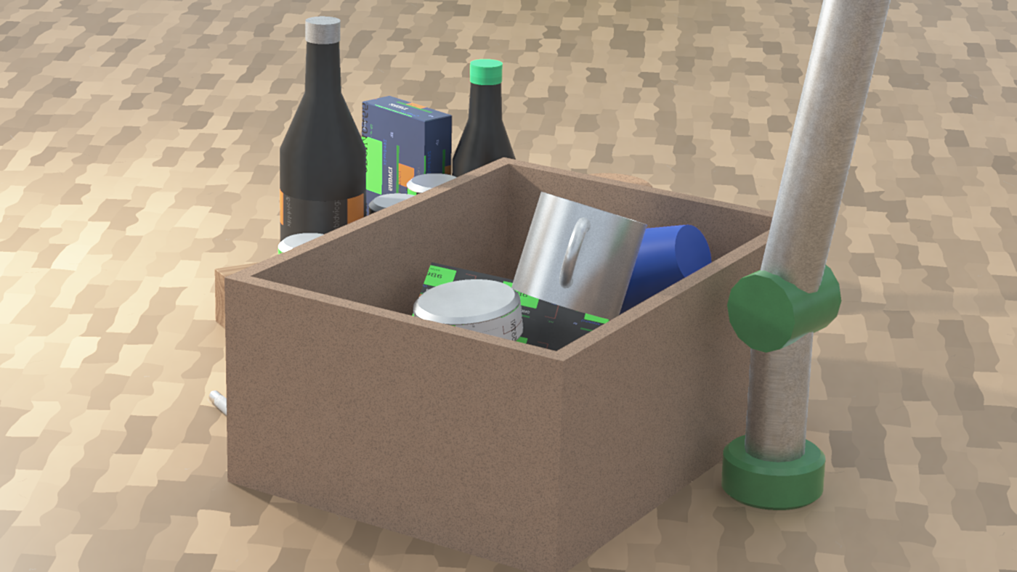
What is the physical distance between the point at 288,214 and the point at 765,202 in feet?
2.281

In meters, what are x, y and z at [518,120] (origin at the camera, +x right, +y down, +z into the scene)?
(0.012, -0.199, 2.898)

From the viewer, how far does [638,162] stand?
8.999 feet

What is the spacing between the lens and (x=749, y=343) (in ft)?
6.017

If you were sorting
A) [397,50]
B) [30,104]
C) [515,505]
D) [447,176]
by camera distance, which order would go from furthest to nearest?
1. [397,50]
2. [30,104]
3. [447,176]
4. [515,505]

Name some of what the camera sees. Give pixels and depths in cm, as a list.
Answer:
- can (473, 307): 188.5 cm

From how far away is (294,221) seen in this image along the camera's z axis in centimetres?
209.7

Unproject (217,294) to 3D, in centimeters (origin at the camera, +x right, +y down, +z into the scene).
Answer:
(-26.7, 0.8, 220.9)

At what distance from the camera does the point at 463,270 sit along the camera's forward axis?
2.016 metres

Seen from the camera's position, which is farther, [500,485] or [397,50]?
[397,50]

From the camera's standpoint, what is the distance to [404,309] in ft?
6.679

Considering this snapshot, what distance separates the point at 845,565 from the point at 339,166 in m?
0.585

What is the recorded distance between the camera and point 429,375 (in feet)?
5.745

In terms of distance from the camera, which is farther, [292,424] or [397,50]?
[397,50]

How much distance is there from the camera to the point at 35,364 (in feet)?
6.928

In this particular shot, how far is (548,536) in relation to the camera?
5.686 feet

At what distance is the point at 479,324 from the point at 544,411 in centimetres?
18.0

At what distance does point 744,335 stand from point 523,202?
1.192 feet
